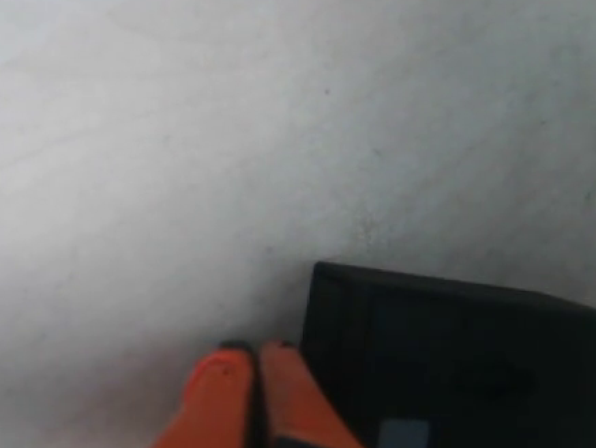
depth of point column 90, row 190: 119 millimetres.
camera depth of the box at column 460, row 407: 115 millimetres.
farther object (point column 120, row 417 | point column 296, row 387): Point column 120, row 417.
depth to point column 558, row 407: 122 millimetres.
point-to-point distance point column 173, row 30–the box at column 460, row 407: 83 millimetres.
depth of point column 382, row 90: 139 millimetres.
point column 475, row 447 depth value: 117 millimetres.
